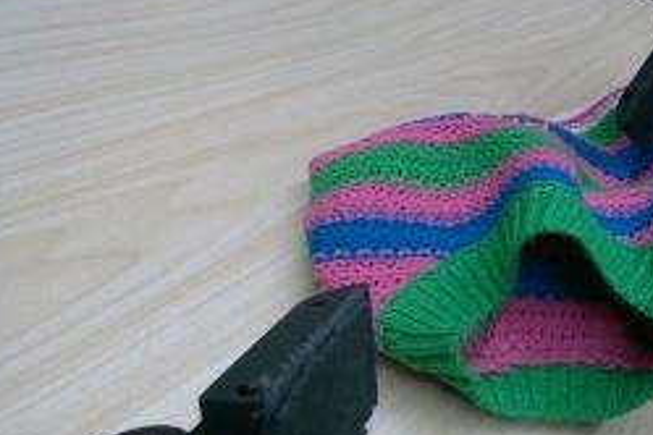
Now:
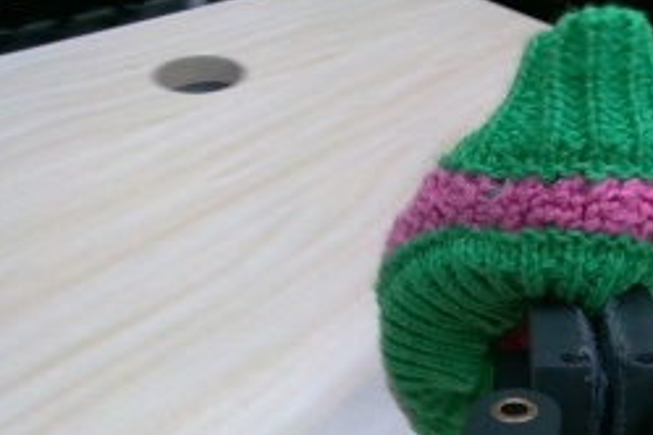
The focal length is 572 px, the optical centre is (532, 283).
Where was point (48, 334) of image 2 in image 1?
[29, 12]
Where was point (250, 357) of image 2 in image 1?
[210, 62]
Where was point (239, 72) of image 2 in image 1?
out of view
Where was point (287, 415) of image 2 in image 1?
[238, 100]
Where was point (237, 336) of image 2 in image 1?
[200, 49]
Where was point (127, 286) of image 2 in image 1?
[103, 0]
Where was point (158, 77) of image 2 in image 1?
out of view
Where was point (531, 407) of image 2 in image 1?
on the gripper
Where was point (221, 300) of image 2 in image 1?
[188, 25]
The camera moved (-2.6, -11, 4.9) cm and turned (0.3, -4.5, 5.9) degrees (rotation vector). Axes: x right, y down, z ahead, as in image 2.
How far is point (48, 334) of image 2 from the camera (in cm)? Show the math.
Match in image 1: (29, 12)
Lens distortion: small
With the camera's turn undone = (29, 12) rotated by (-0.3, 4.5, -5.9) degrees = (82, 80)
Disparity in y = 80 - 334 = -254 px
Pixels from centre = 80 - 283 = -203 px
Depth = (focal length · move down - pixels from centre · move ahead) / disparity = (572 · (-11) - (-203) · 4.9) / (-254) = (-6292 - (-994.7)) / (-254) = -5297.3 / (-254) = 20.9 cm
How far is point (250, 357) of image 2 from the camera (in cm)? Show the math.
Match in image 1: (210, 62)
Lens distortion: small
With the camera's turn undone = (210, 62) rotated by (-0.3, 4.5, -5.9) degrees = (248, 105)
Disparity in y = 105 - 357 = -252 px
Pixels from centre = 105 - 283 = -178 px
Depth = (focal length · move down - pixels from centre · move ahead) / disparity = (572 · (-11) - (-178) · 4.9) / (-252) = (-6292 - (-872.2)) / (-252) = -5419.8 / (-252) = 21.5 cm
